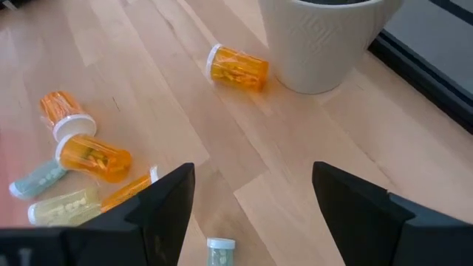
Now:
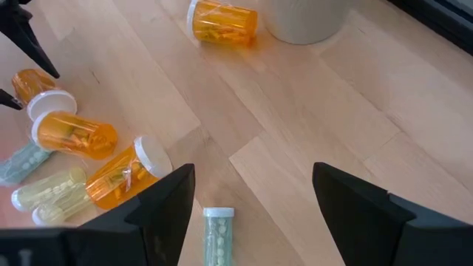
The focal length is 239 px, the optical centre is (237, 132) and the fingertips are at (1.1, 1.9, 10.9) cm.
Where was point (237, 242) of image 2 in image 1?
out of view
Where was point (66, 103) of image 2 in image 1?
[88, 127]
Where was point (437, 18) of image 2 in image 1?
[424, 84]
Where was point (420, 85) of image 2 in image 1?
[409, 142]
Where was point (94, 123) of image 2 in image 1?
[113, 148]
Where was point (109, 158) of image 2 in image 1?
[123, 182]
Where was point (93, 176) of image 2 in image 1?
[108, 199]
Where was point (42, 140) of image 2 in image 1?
[62, 159]
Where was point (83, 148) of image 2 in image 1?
[99, 169]
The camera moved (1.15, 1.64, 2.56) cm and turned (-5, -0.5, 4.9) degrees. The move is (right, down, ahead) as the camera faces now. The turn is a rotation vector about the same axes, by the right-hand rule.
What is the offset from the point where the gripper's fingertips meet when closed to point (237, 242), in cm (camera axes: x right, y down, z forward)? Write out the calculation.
Match in image 1: out of view, so can't triangulate
Depth ≈ 21.0 cm
Right of the camera = (x - centre x) × depth / focal length = (237 - 237) × 21.0 / 239 = 0.0 cm
Down from the camera = (y - centre y) × depth / focal length = (242 - 132) × 21.0 / 239 = 9.7 cm
Offset = (right, down, depth) - fingertips = (0.0, 9.7, 21.0) - (1.1, 1.9, 10.9) = (-1.1, 7.8, 10.1) cm
Between the fingers? no
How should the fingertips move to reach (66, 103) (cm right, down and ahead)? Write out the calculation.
Match in image 1: (88, 127)
Lens distortion: small
With the camera's turn undone = (88, 127) rotated by (5, 0.5, -4.9) degrees = (90, 119)
Shift in x = 90 - 66 = 24 px
Pixels from centre = 90 - 237 = -147 px
Depth = (focal length × move right - pixels from centre × move ahead) / shift = (239 × 1.15 - (-147) × 2.56) / 24 = (274.85 - (-376.32)) / 24 = 651.17 / 24 = 27.1 cm
Right of the camera ≈ -19.8 cm
Down from the camera ≈ -3.3 cm
Offset = (right, down, depth) - fingertips = (-19.8, -3.3, 27.1) - (1.1, 1.9, 10.9) = (-20.9, -5.2, 16.2) cm
Between the fingers? no
